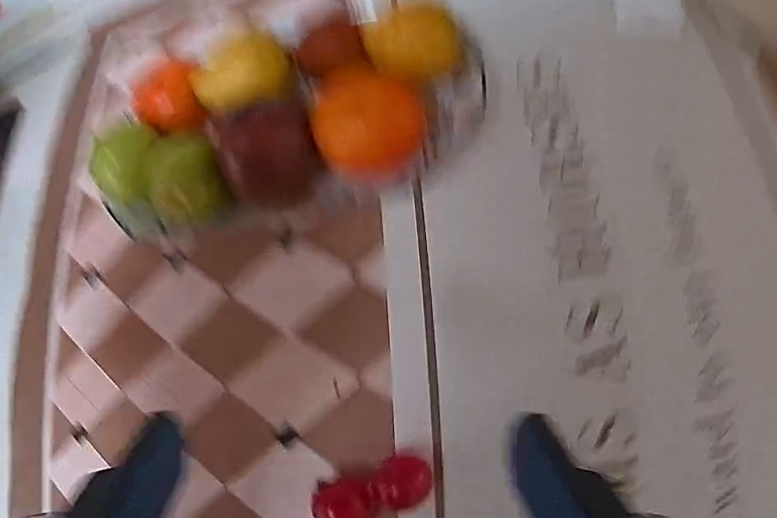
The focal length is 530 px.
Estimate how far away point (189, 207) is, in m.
0.313
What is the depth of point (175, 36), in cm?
45.1
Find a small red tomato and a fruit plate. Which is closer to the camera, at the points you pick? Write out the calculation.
Small red tomato: at (403, 477), depth ≈ 25.6 cm
Fruit plate: at (457, 101), depth ≈ 31.4 cm
Compare the depths: 25.6 < 31.4
Closer: small red tomato
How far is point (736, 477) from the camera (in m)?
0.216
